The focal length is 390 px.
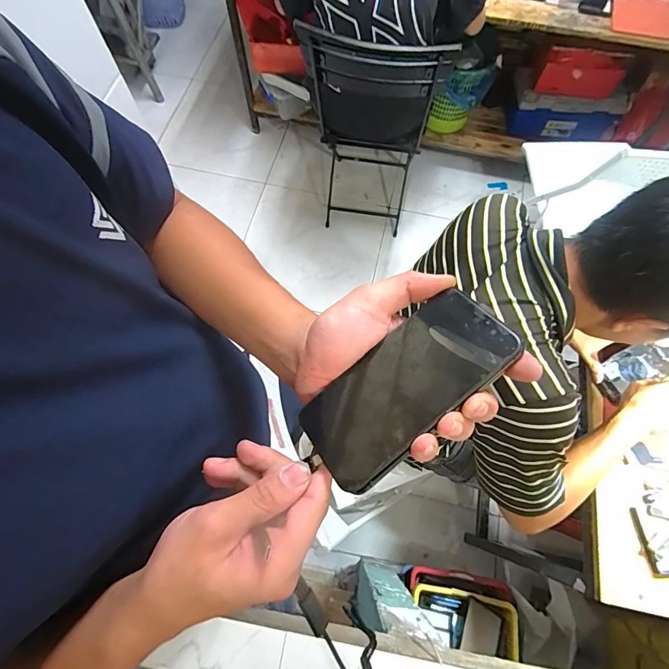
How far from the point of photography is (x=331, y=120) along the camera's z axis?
1.235 metres

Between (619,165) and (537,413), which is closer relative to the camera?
(537,413)

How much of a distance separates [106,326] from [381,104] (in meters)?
1.141

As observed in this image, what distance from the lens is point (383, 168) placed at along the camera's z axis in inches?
70.10

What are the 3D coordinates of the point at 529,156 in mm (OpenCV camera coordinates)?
(712, -652, 1422)

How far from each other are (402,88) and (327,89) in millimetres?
211

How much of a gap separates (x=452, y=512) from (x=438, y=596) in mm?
417

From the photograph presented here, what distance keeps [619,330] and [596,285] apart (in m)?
0.077

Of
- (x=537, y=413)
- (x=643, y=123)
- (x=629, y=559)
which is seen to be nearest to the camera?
(x=537, y=413)

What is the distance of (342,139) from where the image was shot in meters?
1.328

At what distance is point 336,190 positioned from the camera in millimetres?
1751

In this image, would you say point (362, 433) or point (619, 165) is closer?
point (362, 433)

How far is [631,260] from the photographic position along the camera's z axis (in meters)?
0.435

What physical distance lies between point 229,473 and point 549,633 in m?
1.046

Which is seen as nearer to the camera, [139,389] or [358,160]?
[139,389]

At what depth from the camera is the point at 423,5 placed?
960mm

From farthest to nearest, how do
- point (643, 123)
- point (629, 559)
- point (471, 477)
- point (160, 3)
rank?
point (160, 3)
point (643, 123)
point (471, 477)
point (629, 559)

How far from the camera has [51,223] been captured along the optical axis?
0.221 meters

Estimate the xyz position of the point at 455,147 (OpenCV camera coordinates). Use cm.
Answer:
(53.3, -82.2, 171.1)

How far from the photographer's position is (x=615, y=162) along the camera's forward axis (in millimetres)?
891

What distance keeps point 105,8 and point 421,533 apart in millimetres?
2231

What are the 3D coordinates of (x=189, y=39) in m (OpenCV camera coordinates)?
(-0.731, -1.485, 1.957)

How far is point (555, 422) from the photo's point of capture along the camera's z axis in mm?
478
